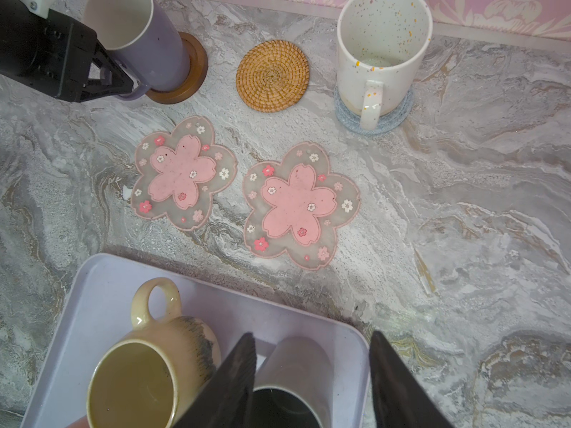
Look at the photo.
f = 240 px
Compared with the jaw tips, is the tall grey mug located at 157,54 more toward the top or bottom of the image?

The tall grey mug located at 157,54 is closer to the top edge than the jaw tips.

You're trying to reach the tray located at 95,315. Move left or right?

For the tray located at 95,315, it's left.

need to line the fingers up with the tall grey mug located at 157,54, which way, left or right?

left

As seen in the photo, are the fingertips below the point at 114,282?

Yes.

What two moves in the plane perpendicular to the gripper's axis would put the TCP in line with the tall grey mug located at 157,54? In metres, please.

It's 0.18 metres to the left and 0.11 metres up.

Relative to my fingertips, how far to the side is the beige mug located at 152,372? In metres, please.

0.17 metres to the left or so.

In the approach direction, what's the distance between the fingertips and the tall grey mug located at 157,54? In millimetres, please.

284 millimetres.

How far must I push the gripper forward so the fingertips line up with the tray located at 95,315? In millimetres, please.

That'd be 160 millimetres.

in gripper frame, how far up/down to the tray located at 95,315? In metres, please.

The TCP, moving up or down in the gripper frame to center on the tray located at 95,315, needs to go 0.17 metres down.

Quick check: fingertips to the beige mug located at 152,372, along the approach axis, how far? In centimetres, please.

10 centimetres ahead.

